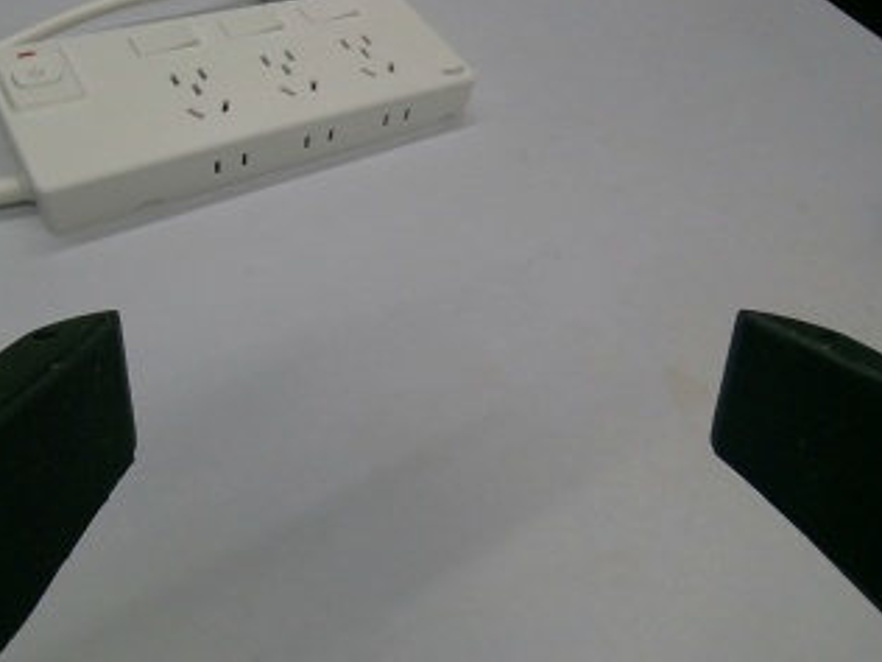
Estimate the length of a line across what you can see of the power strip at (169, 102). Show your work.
True size ≈ 20.7 cm
Opposite edges: (13, 144), (434, 33)
Apparent size = √((434 - 13)² + (144 - 33)²) = 435 px
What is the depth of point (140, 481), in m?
0.198
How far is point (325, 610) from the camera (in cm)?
18.9
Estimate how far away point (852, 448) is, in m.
0.073
